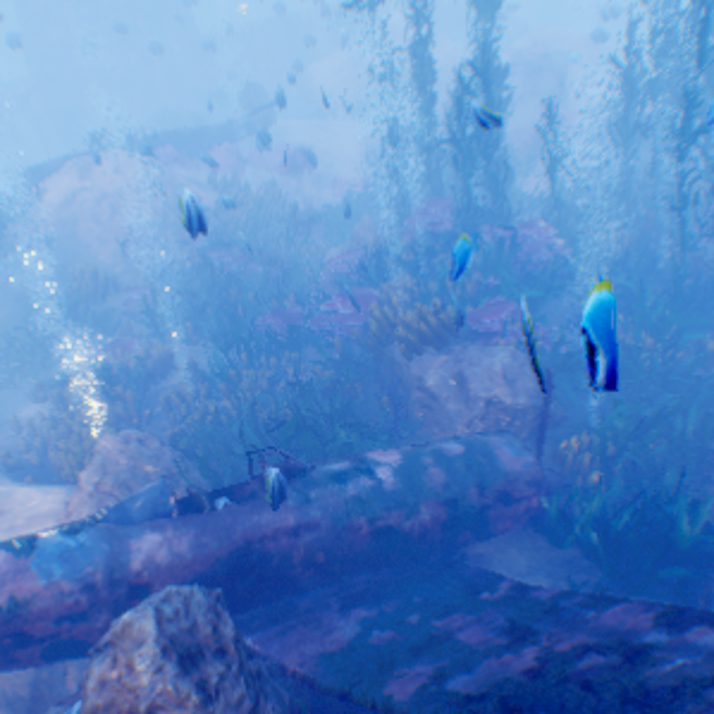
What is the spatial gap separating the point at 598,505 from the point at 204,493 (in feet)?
16.4

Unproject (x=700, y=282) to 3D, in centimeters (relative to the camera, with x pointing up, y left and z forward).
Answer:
(142, -702, 1657)

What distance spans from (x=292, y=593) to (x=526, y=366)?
5.52 m

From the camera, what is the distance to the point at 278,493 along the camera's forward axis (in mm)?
8402

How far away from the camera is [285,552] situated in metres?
8.34

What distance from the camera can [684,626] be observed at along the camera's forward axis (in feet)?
18.7

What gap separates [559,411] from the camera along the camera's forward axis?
12.2m

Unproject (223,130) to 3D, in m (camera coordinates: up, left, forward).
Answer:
(8.57, 5.27, 30.06)

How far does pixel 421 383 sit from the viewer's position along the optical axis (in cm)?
1221

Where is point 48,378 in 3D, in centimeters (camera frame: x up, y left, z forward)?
(-55, 705, 1693)

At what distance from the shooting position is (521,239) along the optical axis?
54.6 feet

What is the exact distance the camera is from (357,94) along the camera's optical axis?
38758mm

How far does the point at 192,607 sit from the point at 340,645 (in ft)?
5.77

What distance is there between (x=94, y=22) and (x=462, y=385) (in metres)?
42.6

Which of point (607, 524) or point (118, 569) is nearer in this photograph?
point (118, 569)

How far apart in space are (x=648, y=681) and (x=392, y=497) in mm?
4181

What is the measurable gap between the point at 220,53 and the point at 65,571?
43384 millimetres

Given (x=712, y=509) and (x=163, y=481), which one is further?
(x=712, y=509)

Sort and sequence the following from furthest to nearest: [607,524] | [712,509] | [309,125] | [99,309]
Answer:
[309,125] > [99,309] > [712,509] > [607,524]

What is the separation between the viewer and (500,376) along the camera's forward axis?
1182 cm

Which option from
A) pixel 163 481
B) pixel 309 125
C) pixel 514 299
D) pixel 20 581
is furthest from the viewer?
pixel 309 125

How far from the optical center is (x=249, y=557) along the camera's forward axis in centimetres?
817

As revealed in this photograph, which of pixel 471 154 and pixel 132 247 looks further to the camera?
pixel 132 247
